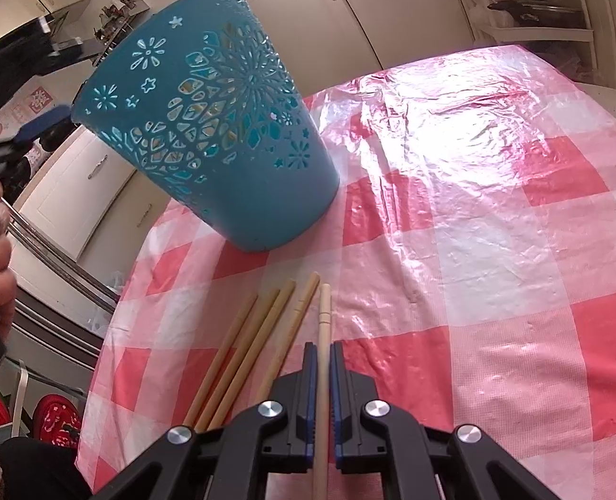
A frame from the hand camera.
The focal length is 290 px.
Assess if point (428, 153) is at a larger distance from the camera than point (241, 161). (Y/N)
Y.
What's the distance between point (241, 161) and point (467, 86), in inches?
Approx. 8.4 inches.
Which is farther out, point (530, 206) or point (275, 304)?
Point (275, 304).
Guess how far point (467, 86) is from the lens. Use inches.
Approx. 8.1 inches.
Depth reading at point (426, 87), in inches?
Approx. 9.2 inches.
